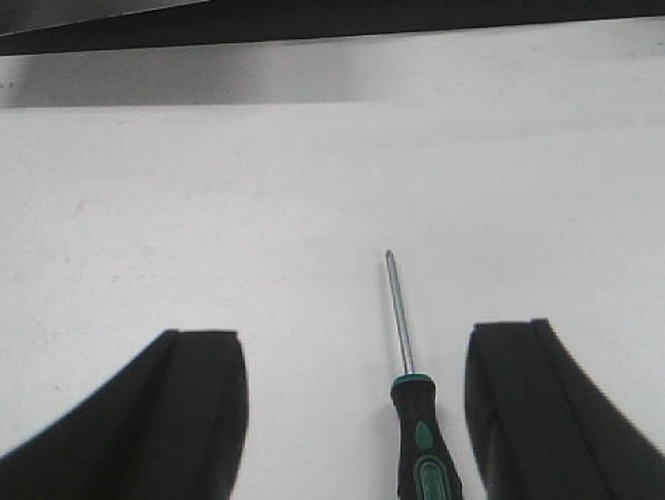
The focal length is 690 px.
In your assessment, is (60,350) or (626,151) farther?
(626,151)

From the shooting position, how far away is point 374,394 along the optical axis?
0.41 metres

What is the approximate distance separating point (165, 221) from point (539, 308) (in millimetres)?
265

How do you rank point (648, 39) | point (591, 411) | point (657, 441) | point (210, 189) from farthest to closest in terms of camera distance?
point (648, 39), point (210, 189), point (657, 441), point (591, 411)

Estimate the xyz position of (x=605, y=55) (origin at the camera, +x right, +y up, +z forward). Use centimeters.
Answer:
(24.7, 17.5, 60.8)

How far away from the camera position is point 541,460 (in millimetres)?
80

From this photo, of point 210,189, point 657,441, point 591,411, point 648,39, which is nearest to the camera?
point 591,411

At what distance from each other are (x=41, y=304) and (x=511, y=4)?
484 millimetres

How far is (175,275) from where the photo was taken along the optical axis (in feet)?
1.55

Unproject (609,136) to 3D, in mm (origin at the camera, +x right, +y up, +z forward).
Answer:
(221, 90, 542)

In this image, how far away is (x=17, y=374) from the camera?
429mm

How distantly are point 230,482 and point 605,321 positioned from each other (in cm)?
38.0

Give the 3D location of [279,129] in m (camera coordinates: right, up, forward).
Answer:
(-0.043, 0.098, 0.561)

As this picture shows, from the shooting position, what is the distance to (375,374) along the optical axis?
0.42m

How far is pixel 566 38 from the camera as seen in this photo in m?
0.63

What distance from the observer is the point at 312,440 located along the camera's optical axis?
0.40 meters

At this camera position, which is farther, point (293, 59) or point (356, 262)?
point (293, 59)

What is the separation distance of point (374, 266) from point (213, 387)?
37.6 centimetres

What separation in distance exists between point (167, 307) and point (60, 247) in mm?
97

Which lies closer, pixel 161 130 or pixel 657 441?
pixel 657 441

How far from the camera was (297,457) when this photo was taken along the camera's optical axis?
389 mm

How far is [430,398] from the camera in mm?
383
